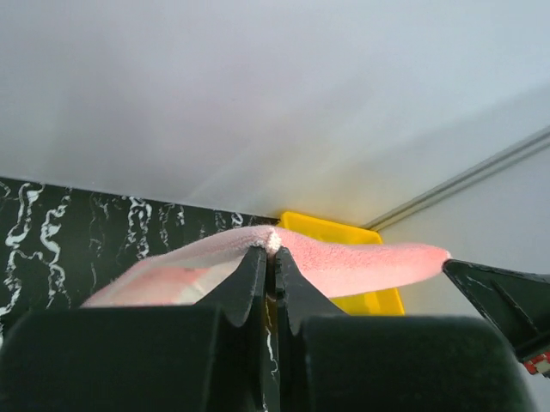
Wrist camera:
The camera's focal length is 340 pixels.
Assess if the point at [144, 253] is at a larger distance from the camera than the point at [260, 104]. yes
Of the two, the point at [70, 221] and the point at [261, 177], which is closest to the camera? the point at [70, 221]
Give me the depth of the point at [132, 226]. 58.5 cm
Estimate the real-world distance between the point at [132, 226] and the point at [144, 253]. 5.4 cm
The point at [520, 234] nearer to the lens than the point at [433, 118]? no
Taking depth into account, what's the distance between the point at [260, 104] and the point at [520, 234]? 63.7 cm
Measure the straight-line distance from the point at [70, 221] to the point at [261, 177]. 32.8 cm
